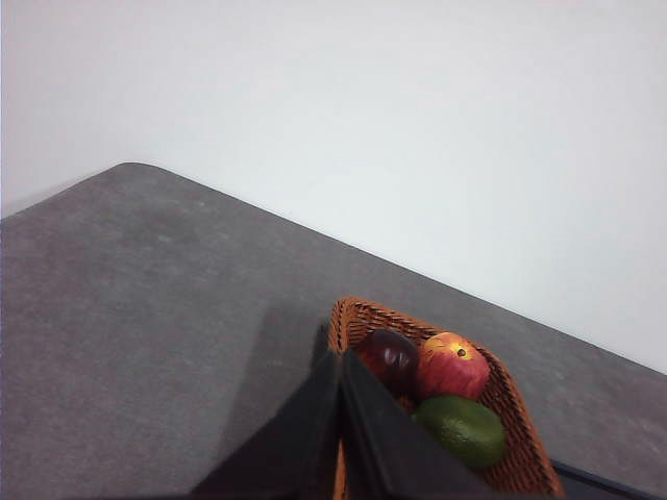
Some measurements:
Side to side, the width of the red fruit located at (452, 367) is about 0.06 meters.
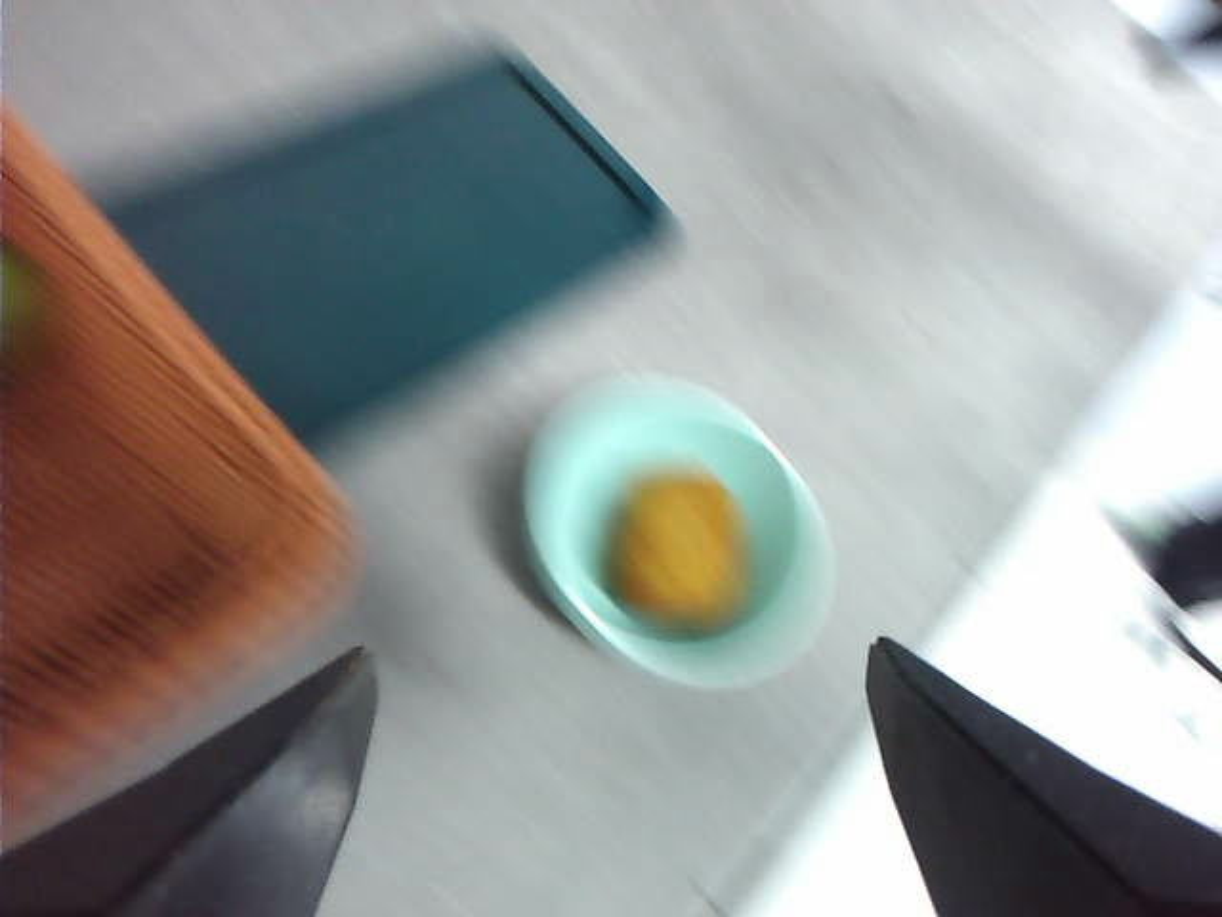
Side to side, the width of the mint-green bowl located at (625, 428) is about 0.16 meters.
